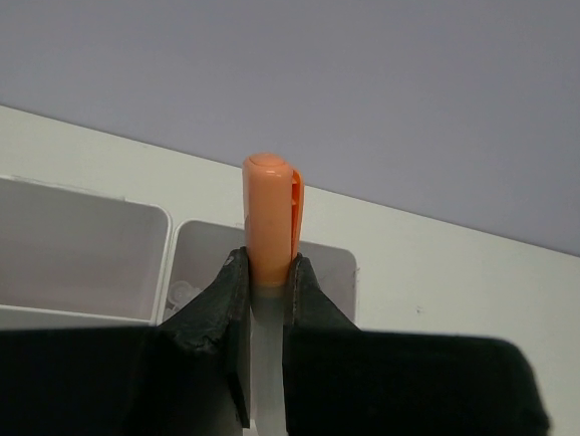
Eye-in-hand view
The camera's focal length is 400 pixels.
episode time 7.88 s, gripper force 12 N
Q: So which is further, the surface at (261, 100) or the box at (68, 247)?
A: The surface at (261, 100).
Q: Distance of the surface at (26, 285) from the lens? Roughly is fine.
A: 21 cm.
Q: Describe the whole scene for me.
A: A dark gripper holds an upright marker with an orange cap and a pale body. Behind it are light-coloured open bins on a white surface, one with some small pale items inside. A plain grey area fills the top of the view.
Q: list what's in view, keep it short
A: orange-capped marker, black gripper fingers, pale open bins, white surface, grey background
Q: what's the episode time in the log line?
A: 7.88 s
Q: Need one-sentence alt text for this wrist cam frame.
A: A black gripper holds an orange-capped marker upright in front of pale open bins on a white surface.
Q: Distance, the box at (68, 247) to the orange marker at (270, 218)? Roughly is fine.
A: 12 cm.
